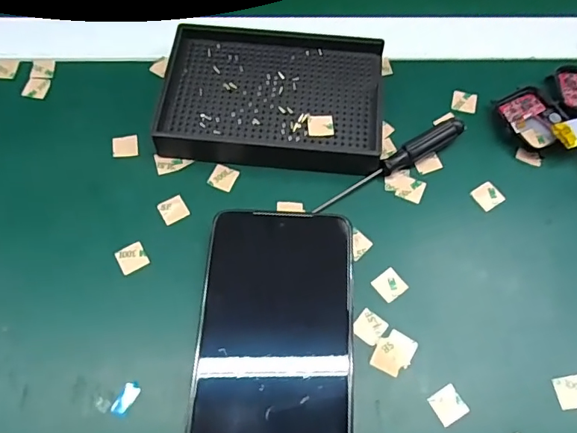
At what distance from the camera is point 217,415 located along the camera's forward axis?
0.233 meters

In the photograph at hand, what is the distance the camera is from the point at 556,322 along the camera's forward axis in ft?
0.877

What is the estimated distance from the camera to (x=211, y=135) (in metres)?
0.300

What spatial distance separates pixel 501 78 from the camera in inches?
13.08

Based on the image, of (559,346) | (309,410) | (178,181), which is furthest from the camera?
(178,181)

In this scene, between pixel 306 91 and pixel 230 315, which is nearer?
pixel 230 315

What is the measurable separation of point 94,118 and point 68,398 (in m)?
0.173

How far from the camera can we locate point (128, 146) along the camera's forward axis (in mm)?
313

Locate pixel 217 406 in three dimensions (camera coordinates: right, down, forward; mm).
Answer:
(-34, 90, 235)

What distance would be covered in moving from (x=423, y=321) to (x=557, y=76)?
193 mm

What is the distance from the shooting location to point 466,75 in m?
0.338

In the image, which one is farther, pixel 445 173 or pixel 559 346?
pixel 445 173

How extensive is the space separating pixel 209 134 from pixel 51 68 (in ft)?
0.438

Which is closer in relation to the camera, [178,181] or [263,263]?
[263,263]

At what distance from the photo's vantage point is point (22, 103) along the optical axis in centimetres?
32.8

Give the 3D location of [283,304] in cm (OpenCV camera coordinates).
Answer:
(-0.3, 4.6, 26.0)

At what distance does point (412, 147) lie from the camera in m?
0.298

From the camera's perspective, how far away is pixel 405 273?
0.277 metres

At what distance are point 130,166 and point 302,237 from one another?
12.1 centimetres

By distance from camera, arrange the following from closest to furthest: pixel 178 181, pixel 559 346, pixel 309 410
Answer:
1. pixel 309 410
2. pixel 559 346
3. pixel 178 181

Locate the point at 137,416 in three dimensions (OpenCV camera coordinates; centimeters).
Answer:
(-7.5, 9.9, 24.4)

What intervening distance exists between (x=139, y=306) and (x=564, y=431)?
0.225 m

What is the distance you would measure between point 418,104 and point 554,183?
0.321 ft
